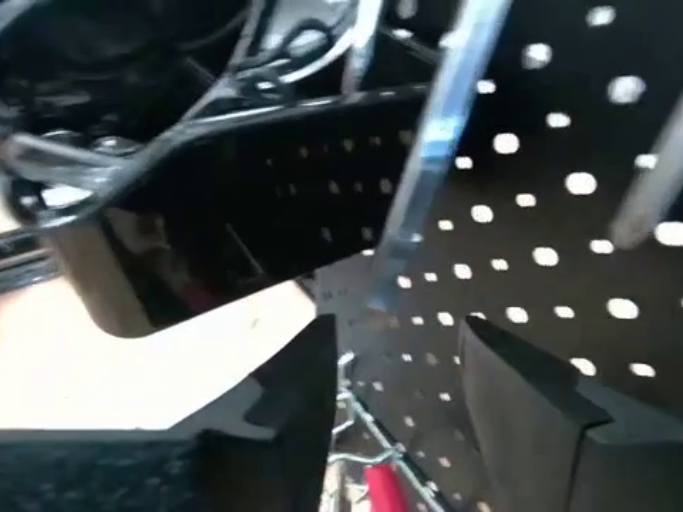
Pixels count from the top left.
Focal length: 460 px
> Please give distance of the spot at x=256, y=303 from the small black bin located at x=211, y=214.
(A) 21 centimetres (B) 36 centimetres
B
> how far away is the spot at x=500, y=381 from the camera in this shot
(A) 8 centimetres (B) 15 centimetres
A
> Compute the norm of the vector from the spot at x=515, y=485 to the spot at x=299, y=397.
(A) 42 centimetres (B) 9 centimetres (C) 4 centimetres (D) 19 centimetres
C
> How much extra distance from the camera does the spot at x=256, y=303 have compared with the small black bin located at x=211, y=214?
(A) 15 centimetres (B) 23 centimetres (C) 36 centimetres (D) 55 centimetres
C
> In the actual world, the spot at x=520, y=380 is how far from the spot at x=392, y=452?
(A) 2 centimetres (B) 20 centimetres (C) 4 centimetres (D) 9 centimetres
B
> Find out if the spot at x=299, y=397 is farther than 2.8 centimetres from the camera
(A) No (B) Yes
B
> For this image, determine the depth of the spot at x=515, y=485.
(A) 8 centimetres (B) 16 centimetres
A
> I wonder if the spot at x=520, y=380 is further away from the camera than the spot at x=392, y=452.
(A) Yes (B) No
B
